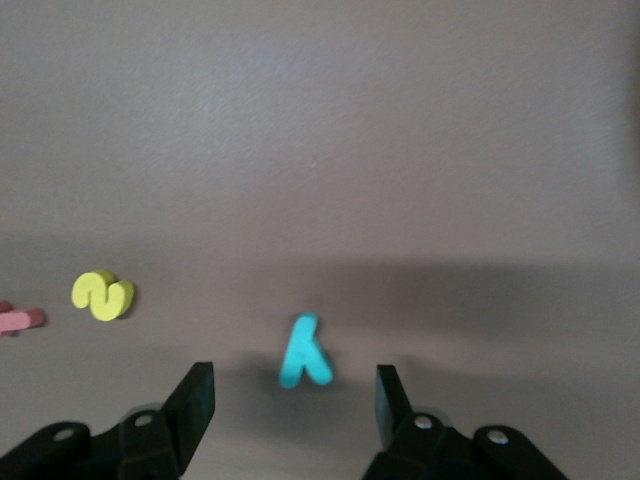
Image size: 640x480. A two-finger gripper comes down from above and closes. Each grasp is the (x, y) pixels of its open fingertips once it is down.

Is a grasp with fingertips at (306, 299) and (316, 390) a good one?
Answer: Yes

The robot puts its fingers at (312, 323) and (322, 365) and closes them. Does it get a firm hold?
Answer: No

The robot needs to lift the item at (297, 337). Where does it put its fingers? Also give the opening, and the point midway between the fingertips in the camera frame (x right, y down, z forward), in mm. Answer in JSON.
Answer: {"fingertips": [[257, 352], [352, 340]], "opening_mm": 45, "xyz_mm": [-8, 48, 179]}

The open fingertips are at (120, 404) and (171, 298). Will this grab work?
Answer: No

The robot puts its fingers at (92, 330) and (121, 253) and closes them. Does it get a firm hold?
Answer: Yes

